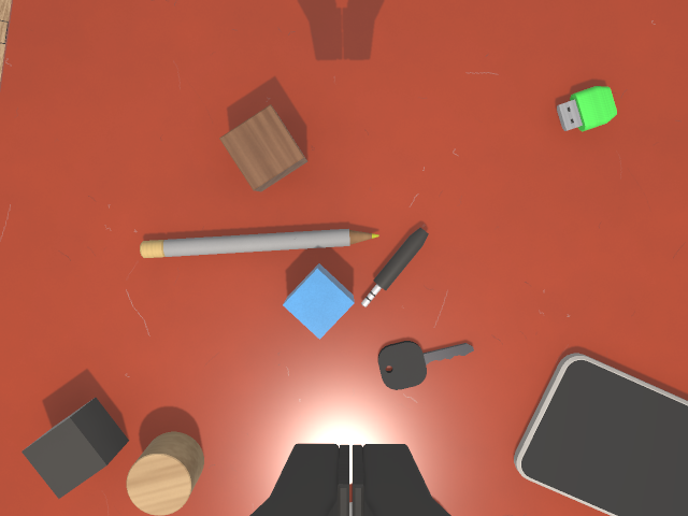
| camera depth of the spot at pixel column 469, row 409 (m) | 0.320 |
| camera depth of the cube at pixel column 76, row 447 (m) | 0.288 |
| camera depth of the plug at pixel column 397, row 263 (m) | 0.303 |
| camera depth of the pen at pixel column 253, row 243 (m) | 0.301 |
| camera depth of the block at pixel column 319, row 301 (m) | 0.287 |
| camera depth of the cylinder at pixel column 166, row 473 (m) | 0.292 |
